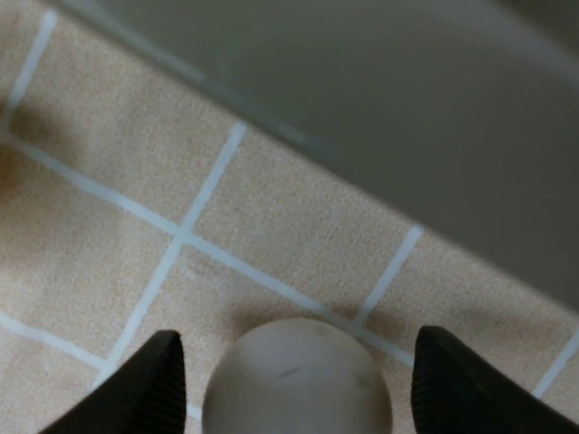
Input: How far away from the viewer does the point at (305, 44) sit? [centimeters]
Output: It's about 12.2 centimeters away.
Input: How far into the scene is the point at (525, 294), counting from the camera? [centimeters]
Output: Around 13.3 centimeters.
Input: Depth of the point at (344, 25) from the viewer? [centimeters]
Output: Approximately 12.2 centimeters.
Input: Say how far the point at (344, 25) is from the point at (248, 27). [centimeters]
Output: Best guess: 2.1 centimeters.
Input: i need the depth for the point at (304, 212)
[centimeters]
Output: Looks like 12.9 centimeters.
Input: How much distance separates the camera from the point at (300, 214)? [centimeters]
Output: Its depth is about 12.9 centimeters.
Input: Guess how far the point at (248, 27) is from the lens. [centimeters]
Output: That's 12.1 centimeters.
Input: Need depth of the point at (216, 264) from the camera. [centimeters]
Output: Looks like 13.1 centimeters.
